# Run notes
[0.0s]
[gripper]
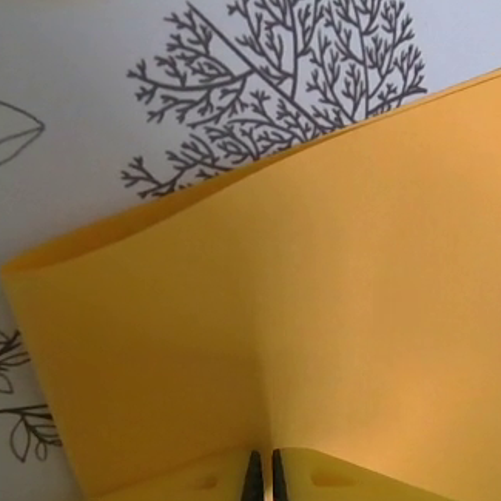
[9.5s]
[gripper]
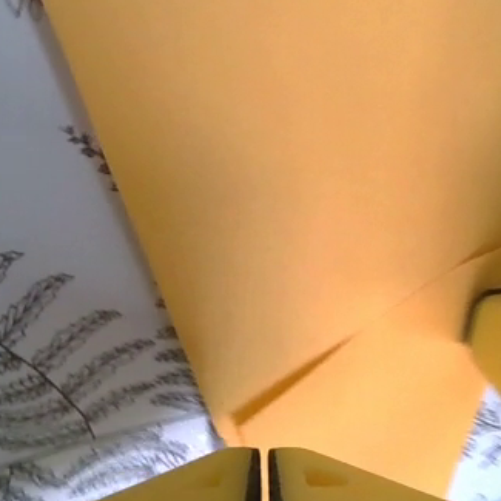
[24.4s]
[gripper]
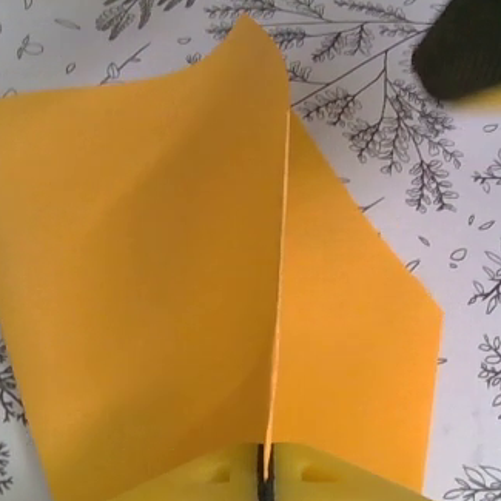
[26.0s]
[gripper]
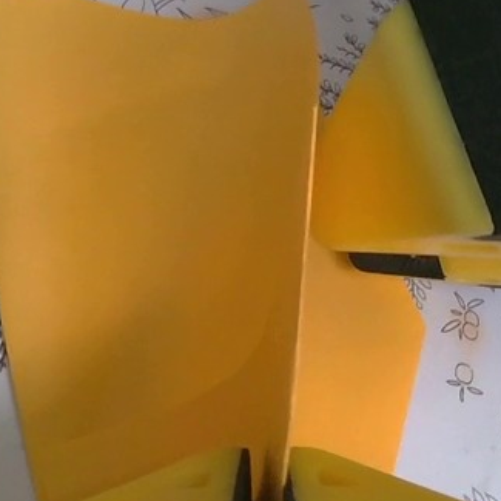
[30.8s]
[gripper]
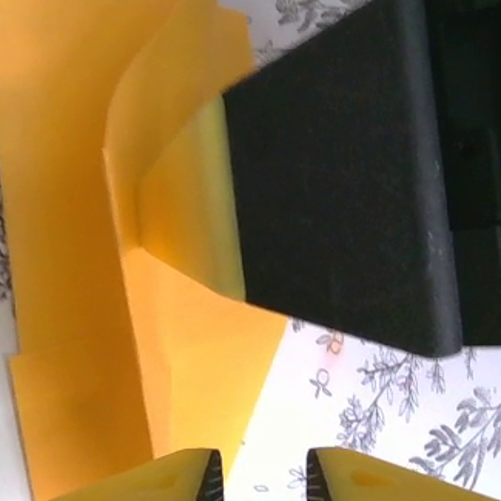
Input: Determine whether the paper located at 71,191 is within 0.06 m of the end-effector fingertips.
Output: No
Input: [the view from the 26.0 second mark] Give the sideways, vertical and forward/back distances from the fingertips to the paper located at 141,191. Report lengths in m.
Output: 0.03 m to the left; 0.03 m up; 0.06 m forward
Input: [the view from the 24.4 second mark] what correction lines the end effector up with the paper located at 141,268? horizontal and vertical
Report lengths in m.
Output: 0.03 m to the left; 0.01 m up
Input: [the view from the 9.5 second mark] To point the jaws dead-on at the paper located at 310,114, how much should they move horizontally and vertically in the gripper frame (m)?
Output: 0.01 m to the right; 0.05 m up
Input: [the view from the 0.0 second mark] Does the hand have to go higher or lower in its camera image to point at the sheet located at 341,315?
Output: Up
